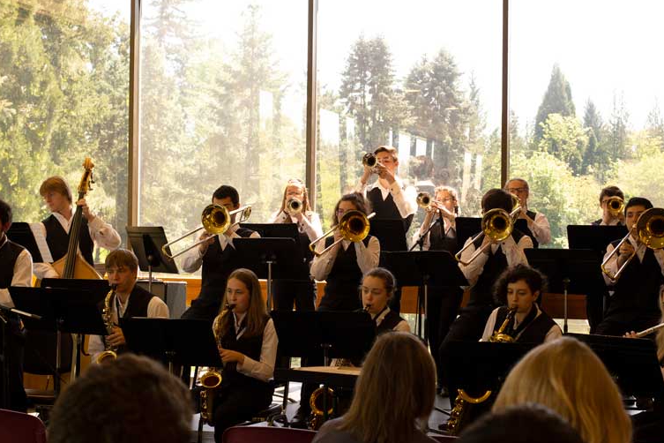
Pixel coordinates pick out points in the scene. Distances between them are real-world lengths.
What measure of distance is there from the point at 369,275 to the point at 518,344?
4.48ft

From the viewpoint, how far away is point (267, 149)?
376 inches

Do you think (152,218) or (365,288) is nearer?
(365,288)

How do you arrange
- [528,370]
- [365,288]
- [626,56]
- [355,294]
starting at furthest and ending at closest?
[626,56]
[355,294]
[365,288]
[528,370]

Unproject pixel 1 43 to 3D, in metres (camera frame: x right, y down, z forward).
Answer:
(-3.50, -1.88, 10.37)

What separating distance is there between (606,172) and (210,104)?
385cm

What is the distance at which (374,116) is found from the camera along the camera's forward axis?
30.4ft

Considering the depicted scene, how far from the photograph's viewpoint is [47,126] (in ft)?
33.4

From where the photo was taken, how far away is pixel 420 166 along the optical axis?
916cm

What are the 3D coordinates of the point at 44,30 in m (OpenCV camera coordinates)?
(-2.99, -1.99, 10.21)

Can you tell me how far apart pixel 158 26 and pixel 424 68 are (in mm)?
2749

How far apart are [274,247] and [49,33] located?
474 centimetres

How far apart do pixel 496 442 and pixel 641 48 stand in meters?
8.07

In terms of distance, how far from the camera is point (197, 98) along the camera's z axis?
32.1 ft

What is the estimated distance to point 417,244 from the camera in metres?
8.00

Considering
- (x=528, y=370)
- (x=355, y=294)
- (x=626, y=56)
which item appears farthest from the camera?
(x=626, y=56)

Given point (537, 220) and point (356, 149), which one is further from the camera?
point (356, 149)

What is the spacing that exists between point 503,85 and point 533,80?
0.88ft

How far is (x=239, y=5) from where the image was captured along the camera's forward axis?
31.7 feet

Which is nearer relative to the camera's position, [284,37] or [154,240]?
[154,240]

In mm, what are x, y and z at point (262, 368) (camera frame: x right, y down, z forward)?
(-403, 849, 5632)

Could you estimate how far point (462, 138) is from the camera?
9064 mm

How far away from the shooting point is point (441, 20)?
9093 millimetres
